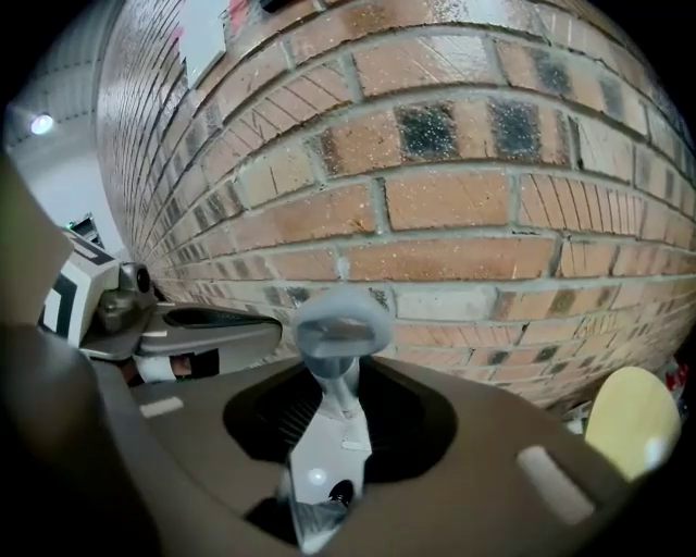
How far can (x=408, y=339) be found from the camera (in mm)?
232

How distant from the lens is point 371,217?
15.4 centimetres

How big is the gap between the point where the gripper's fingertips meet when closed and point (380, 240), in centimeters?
11.3

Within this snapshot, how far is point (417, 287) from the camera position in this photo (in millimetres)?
180

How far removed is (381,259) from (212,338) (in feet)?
0.533

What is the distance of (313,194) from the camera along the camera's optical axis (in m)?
0.160

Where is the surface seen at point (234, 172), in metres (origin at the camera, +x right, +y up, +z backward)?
(-0.150, 0.136, -0.171)

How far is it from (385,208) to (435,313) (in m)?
0.142

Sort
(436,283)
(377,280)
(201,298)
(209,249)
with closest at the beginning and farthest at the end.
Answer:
(436,283), (377,280), (209,249), (201,298)

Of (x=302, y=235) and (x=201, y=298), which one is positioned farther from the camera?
(x=201, y=298)

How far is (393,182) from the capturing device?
0.426 feet

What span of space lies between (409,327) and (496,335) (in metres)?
0.128

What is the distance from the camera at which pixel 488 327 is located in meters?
0.173

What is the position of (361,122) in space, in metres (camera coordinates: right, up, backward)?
(0.012, 0.129, -0.109)

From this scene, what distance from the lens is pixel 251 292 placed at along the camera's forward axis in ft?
1.026

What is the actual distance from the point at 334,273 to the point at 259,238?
0.124 metres

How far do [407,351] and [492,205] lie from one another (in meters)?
0.236

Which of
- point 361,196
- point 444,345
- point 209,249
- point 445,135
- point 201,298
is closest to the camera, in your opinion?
point 445,135

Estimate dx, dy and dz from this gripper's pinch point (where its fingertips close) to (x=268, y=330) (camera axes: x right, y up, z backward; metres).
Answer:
(-0.055, 0.010, -0.011)

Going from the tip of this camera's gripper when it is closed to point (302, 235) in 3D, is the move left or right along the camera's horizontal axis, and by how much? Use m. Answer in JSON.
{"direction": "left", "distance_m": 0.048}

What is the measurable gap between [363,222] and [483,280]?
0.142 m

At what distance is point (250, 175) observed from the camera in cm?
16.8

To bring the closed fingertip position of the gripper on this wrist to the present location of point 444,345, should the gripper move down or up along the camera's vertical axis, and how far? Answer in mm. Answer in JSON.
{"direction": "down", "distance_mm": 53}

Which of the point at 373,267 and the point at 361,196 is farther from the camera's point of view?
the point at 373,267

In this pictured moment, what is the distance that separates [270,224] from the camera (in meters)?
0.201

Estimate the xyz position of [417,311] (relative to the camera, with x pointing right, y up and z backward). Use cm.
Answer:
(8.9, -4.7, -19.8)

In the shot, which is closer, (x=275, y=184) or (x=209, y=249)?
(x=275, y=184)
